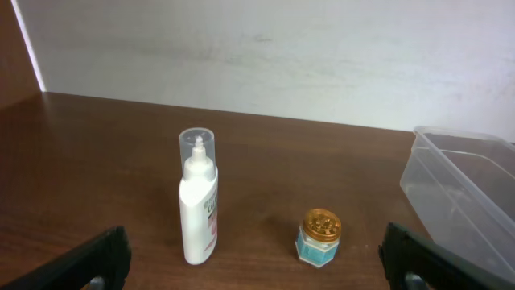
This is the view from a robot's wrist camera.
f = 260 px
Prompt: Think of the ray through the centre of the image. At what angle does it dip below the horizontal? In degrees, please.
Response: roughly 29°

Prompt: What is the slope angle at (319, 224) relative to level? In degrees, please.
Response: roughly 9°

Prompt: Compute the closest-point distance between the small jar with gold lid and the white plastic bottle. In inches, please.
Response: roughly 3 inches

